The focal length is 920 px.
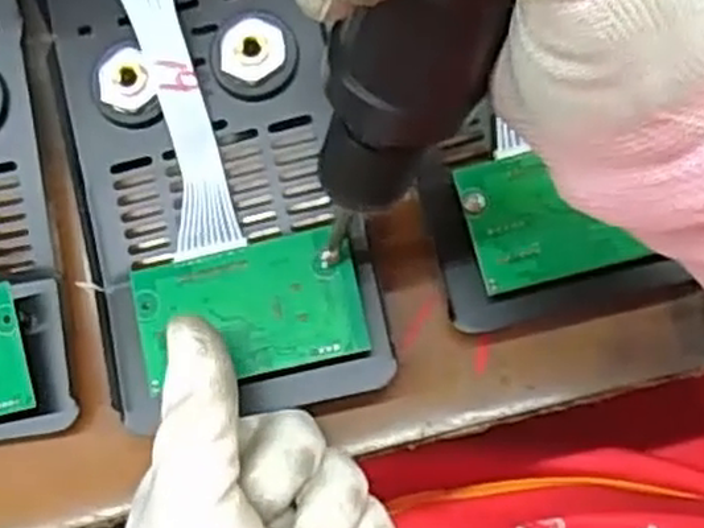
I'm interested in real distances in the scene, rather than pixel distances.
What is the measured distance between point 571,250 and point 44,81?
0.190 metres

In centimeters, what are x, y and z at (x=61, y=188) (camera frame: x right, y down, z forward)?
(-10.3, -2.7, 32.1)

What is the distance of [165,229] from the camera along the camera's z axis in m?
0.321

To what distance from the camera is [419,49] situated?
0.677 ft

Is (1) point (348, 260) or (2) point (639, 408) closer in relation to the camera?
(1) point (348, 260)

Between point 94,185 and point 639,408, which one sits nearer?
point 94,185

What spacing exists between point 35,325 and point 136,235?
0.162ft

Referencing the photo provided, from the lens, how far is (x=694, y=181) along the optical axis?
19.2 cm

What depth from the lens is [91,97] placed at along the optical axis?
1.071 feet

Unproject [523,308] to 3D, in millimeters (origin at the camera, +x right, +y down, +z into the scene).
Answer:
(58, 16, 323)

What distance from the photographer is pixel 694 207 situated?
0.651ft

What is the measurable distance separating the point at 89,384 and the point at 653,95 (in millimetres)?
220

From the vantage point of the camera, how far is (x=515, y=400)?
32.8 cm

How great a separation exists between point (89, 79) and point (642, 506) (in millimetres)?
327

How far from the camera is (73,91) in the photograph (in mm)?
327

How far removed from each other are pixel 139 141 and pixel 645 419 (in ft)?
1.061

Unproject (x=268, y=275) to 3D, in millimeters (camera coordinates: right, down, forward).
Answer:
(-28, 4, 309)

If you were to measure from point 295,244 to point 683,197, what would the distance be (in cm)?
14.5

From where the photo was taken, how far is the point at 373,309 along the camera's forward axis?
0.311m

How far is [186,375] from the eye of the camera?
268mm
